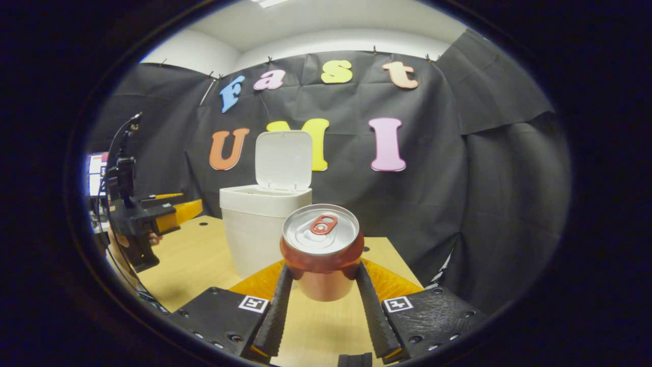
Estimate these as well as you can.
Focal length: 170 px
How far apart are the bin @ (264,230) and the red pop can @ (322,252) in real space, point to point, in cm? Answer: about 25.1 centimeters
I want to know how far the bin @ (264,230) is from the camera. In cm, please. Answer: about 30.5 centimeters
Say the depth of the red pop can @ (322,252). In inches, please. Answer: about 3.7 inches
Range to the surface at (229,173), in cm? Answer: about 83.3 centimeters
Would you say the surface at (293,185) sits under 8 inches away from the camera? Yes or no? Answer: no
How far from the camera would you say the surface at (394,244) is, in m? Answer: about 0.715 meters
